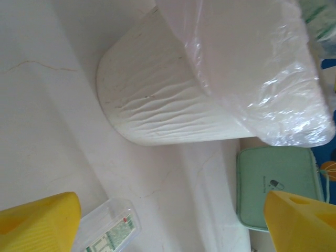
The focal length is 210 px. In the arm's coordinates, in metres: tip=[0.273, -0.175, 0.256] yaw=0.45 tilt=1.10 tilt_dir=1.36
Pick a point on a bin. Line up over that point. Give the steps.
Bin: pixel (157, 105)
Spot straight below the gripper: (15, 199)
Gap right in the picture ≈ 0.103 m
Gap up in the picture ≈ 0.117 m
Picture right, in the arm's axes = (cos(yaw), sin(yaw)) = (cos(0.45), sin(0.45)) = (0.900, 0.435)
Picture up, in the arm's axes = (-sin(yaw), cos(yaw)) = (-0.435, 0.900)
Move = gap right × picture right + gap up × picture up = 0.103 × (0.900, 0.435) + 0.117 × (-0.435, 0.900) = (0.042, 0.150) m
New position = tip + move = (0.273, -0.175) + (0.042, 0.150) = (0.315, -0.025) m
Distance to move = √(0.042² + 0.150²) = 0.156 m
Lined up already (within 0.02 m)? 0.156 ≥ 0.02, so no
